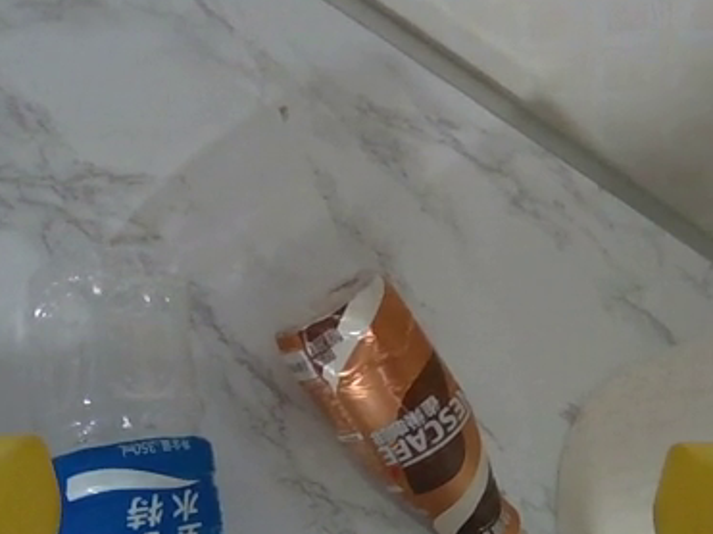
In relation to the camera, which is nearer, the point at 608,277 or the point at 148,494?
the point at 148,494

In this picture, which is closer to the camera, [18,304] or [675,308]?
[18,304]

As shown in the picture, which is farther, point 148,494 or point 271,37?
point 271,37

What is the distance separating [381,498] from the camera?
0.360m

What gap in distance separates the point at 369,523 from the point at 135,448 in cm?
13.9

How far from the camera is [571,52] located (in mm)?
477

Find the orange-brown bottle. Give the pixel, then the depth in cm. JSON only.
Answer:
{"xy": [400, 412], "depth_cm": 31.6}

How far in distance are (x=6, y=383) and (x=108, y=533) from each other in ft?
0.304

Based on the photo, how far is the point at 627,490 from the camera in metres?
0.357

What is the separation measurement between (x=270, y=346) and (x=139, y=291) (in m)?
0.066

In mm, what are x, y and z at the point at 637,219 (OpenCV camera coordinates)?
(193, -33, 517)

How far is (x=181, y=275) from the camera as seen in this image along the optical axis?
0.353 meters

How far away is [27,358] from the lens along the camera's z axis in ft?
1.015

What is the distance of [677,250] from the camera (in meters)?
0.525

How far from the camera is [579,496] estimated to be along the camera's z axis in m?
0.388

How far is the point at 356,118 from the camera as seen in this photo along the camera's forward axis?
436 mm

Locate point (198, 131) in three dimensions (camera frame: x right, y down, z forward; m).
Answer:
(-0.081, -0.070, 0.384)

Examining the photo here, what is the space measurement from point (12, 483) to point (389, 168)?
0.362m

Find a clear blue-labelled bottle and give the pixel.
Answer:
(131,496)
